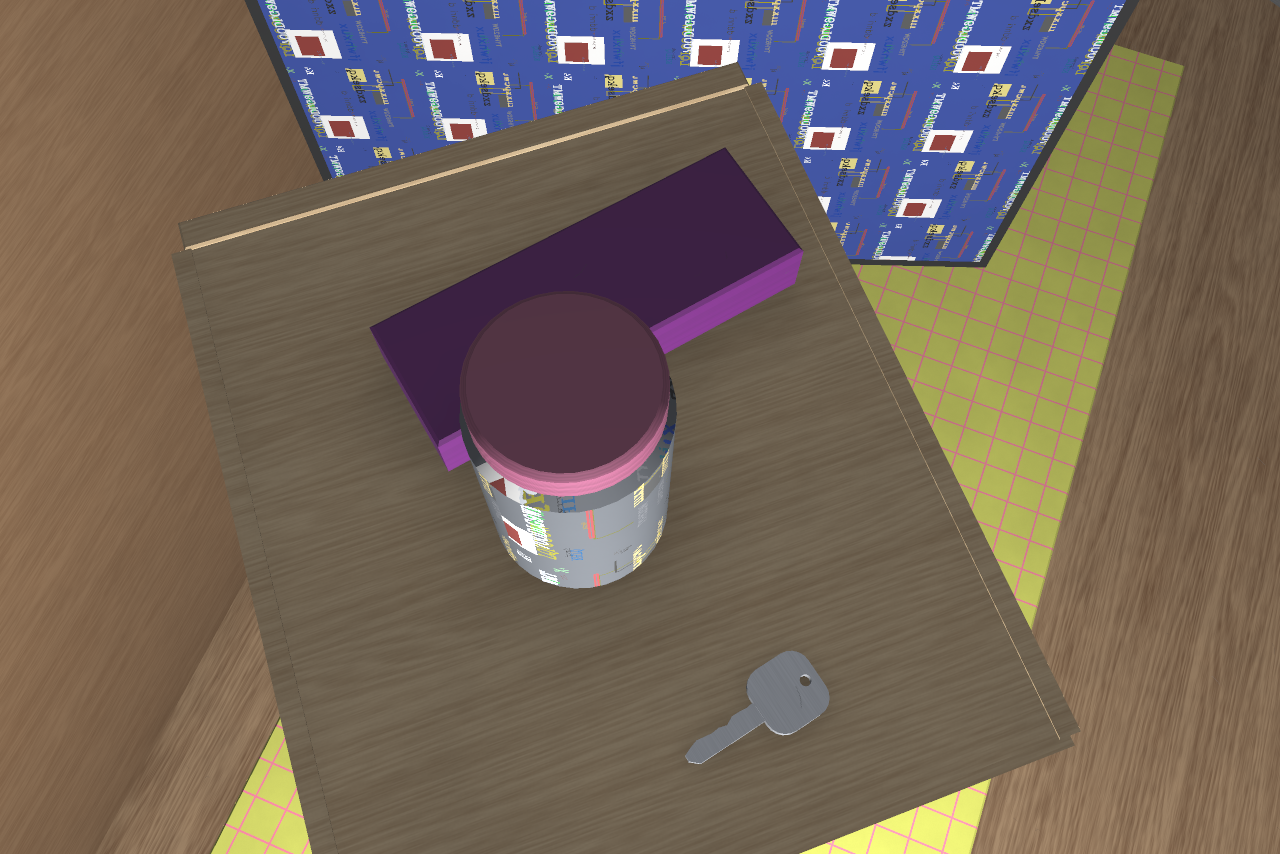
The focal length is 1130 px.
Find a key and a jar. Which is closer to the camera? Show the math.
Key: pixel (770, 704), depth ≈ 38.2 cm
Jar: pixel (571, 435), depth ≈ 30.1 cm
Compare the depths: 30.1 < 38.2
Answer: jar
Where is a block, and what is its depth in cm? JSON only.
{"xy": [620, 253], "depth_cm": 42.0}
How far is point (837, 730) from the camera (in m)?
0.38
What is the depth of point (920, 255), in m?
1.04
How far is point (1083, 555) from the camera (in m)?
1.69
